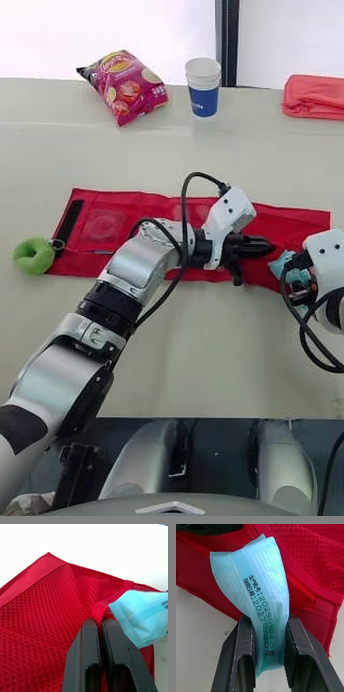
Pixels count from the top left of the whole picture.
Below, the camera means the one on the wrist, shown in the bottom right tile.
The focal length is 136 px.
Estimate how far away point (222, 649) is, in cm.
6.1
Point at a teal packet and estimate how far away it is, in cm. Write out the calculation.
Pixel: (254, 577)
Opposite edges: (241, 549), (284, 657)
Apparent size = sqrt((284 - 241)^2 + (657 - 549)^2) = 116 px
True size ≈ 6.3 cm
Distance = focal length * true size / apparent size = 136 * 6.3 / 116 = 7.4 cm
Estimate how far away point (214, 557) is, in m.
0.08
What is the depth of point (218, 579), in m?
0.08
